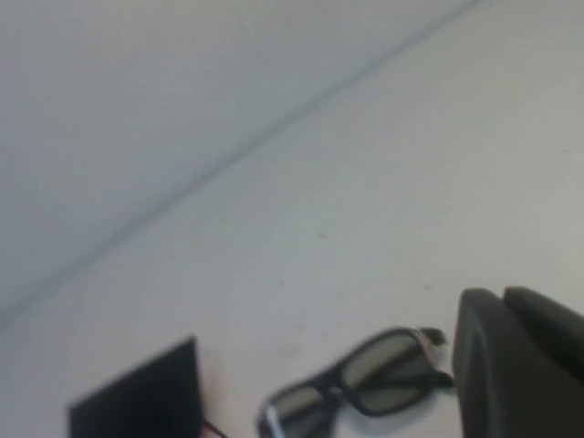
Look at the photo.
Tell me the distance from the viewpoint to the point at <51, 157>. Answer in a sentence.
The point at <51, 157> appears at a camera distance of 69.6 cm.
Measure the point at <501, 400> to the point at <242, 88>, straight line. Answer in a sentence.
In the real scene, the point at <501, 400> and the point at <242, 88> are separated by 66.5 cm, point to point.
Give the pixel coordinates of a pale wall.
<138, 91>
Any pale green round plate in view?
no
